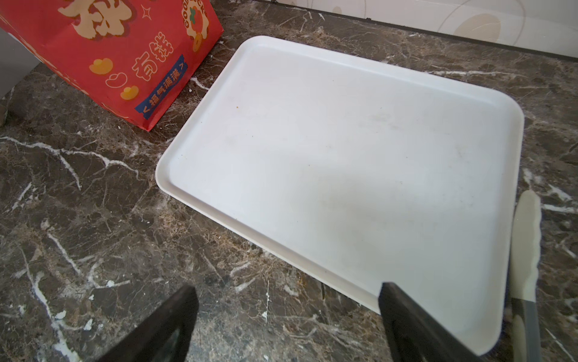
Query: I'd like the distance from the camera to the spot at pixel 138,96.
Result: 26.3 centimetres
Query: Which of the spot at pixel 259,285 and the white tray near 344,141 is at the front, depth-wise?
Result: The spot at pixel 259,285
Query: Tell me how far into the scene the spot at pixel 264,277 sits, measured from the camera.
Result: 21.1 centimetres
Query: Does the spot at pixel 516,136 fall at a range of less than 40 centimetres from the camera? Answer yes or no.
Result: Yes
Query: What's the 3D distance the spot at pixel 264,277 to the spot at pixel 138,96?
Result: 26.7 centimetres
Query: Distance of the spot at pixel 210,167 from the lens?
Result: 26.3 centimetres
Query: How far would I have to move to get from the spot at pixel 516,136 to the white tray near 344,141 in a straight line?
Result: 18.2 centimetres
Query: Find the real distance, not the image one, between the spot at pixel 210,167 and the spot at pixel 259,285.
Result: 14.8 centimetres
